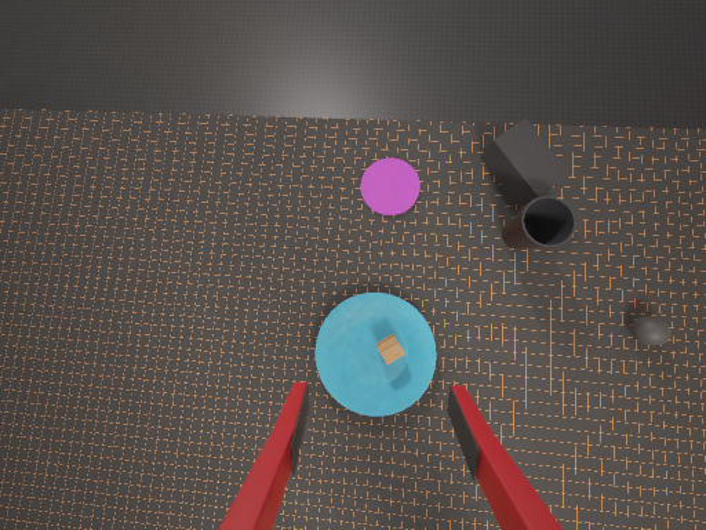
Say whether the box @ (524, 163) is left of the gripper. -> no
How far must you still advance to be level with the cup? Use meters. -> Estimated 0.325 m.
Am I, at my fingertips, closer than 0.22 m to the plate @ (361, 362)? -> no
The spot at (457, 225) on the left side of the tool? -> no
